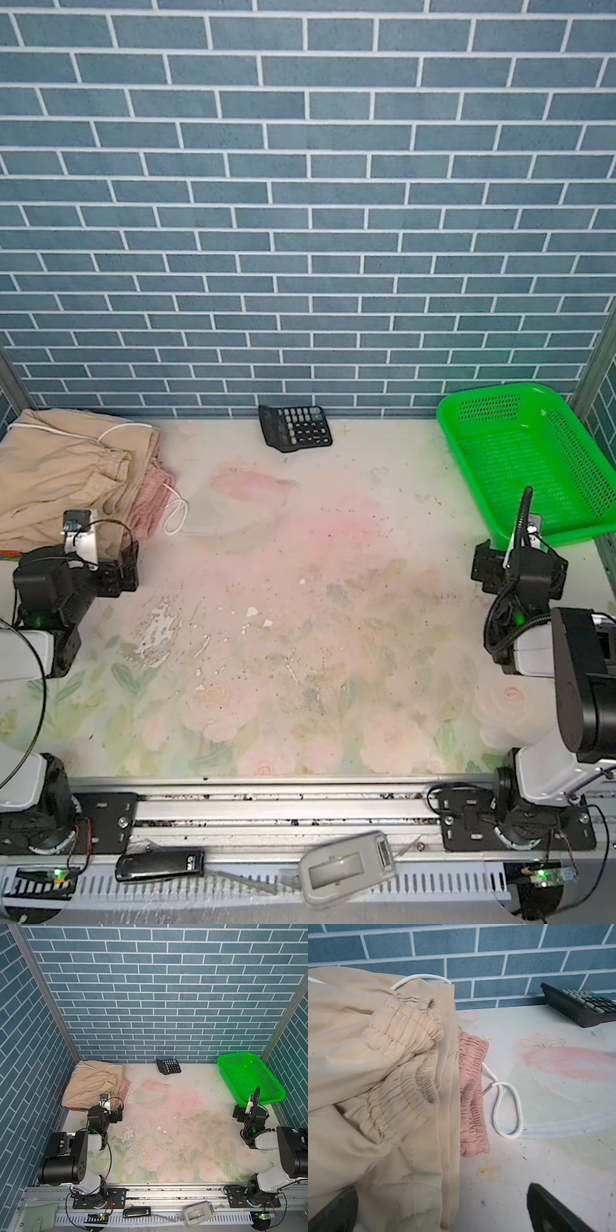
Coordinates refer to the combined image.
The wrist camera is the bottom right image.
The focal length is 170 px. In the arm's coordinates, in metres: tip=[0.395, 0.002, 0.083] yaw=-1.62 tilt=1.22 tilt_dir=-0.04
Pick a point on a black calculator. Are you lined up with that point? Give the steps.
Black calculator: pixel (585, 1005)
Spot straight below the gripper: (442, 1217)
Gap right in the image ≈ 0.270 m
Gap up in the image ≈ 0.298 m
Image right, in the arm's axes = (cos(yaw), sin(yaw)) = (cos(-1.62), sin(-1.62)) = (-0.049, -0.999)
Image up, in the arm's axes = (-sin(yaw), cos(yaw)) = (0.999, -0.049)
Move = gap right * image right + gap up * image up = 0.270 * (-0.049, -0.999) + 0.298 * (0.999, -0.049) = (0.284, -0.284) m
New position = tip + move = (0.395, 0.002) + (0.284, -0.284) = (0.679, -0.282) m
Length of the move = sqrt(0.284^2 + (-0.284)^2) = 0.402 m
Lined up (within 0.02 m)? 0.402 >= 0.02, so no
